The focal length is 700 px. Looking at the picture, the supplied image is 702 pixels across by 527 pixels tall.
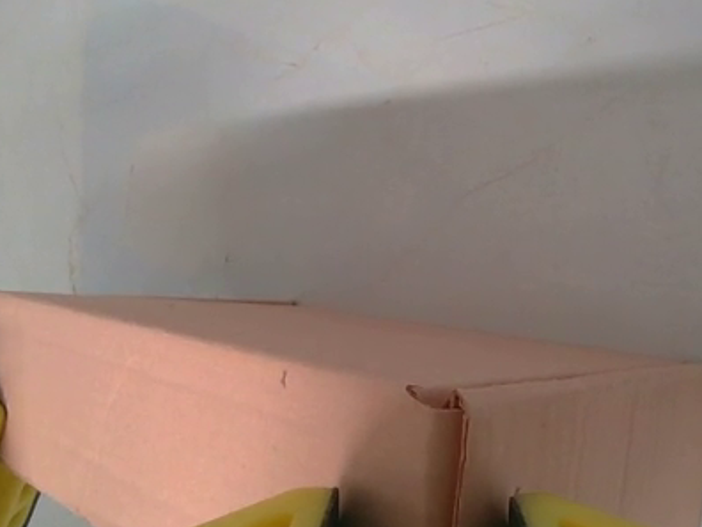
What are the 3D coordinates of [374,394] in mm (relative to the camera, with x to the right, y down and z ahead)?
(3, 17, 89)

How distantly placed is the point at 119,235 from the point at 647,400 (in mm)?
288

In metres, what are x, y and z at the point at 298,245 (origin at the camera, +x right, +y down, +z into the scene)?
(-0.019, -0.006, 0.257)

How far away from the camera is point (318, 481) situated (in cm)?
9.6

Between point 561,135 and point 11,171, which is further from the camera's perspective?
point 11,171

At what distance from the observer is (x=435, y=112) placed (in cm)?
21.3

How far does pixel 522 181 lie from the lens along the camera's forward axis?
190 millimetres

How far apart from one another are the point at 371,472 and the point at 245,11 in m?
0.237

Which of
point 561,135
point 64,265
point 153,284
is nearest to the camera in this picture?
point 561,135

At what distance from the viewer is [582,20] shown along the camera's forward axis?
0.178 m

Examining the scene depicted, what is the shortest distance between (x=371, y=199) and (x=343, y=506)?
5.85 inches

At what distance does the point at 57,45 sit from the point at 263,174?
0.686 ft

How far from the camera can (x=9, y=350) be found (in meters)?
0.178

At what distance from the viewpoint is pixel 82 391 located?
0.492 feet

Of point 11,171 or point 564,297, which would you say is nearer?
point 564,297

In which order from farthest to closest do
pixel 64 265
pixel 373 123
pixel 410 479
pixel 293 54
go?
pixel 64 265
pixel 293 54
pixel 373 123
pixel 410 479

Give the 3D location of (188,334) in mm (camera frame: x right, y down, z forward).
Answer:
(-28, 12, 123)

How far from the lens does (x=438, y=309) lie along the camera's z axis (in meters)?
0.210

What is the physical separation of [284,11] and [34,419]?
0.171 metres

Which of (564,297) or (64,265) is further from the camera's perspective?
(64,265)

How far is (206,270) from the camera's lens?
0.981 feet

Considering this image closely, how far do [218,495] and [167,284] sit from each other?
21.7cm

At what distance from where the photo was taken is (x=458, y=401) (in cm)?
8.3
